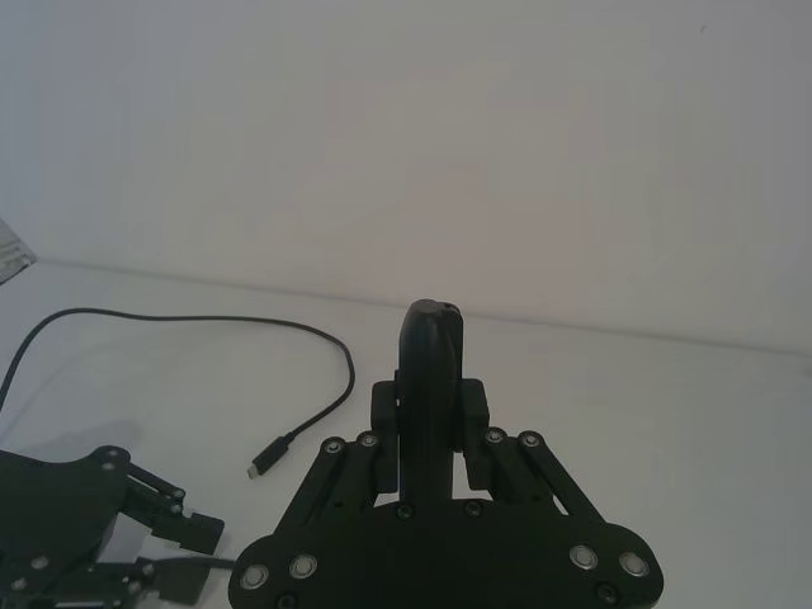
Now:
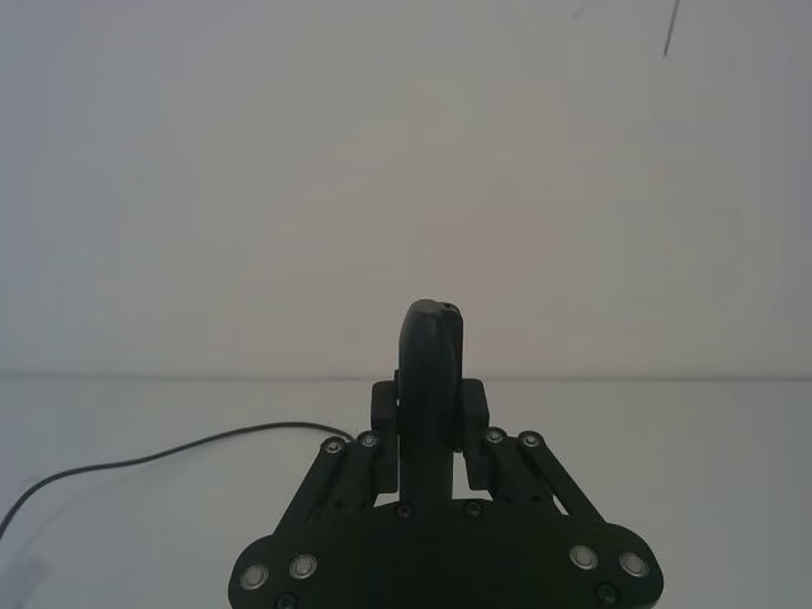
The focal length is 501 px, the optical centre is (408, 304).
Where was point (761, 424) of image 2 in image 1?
[746, 387]
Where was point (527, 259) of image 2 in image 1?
[541, 196]
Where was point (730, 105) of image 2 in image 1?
[780, 57]
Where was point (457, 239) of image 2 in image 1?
[474, 166]
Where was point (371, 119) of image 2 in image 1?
[403, 25]
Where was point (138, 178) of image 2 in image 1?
[153, 58]
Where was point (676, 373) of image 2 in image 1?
[671, 332]
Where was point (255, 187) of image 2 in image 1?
[274, 84]
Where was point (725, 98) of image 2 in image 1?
[777, 48]
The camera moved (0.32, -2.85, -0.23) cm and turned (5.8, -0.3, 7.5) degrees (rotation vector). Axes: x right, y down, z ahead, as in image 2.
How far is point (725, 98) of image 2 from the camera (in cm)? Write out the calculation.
Same point in image 1: (777, 48)
Lens distortion: small
Without the rotation = (777, 48) rotated by (-5.8, 0.3, -7.5) degrees = (731, 65)
Shift in y = 65 - 98 = -33 px
Pixels from centre = 65 - 304 = -239 px
Depth = (focal length * move down - pixels from centre * move ahead) / shift = (501 * (-2.85) - (-239) * (-0.23)) / (-33) = (-1427.85 - 54.97) / (-33) = -1482.82 / (-33) = 44.9 cm
